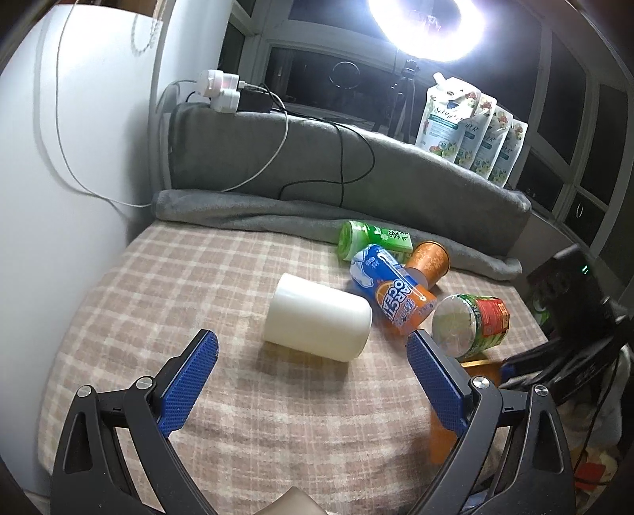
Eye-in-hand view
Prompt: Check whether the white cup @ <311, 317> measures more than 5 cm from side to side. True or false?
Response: true

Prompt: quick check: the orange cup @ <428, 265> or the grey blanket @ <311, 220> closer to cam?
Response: the orange cup

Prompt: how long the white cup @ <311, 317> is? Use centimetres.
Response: roughly 9.8 cm

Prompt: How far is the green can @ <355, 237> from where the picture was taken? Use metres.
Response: roughly 0.371 m

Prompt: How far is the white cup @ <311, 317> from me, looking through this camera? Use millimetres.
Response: roughly 220 mm

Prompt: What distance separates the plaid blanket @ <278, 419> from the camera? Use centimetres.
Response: roughly 18.8 cm

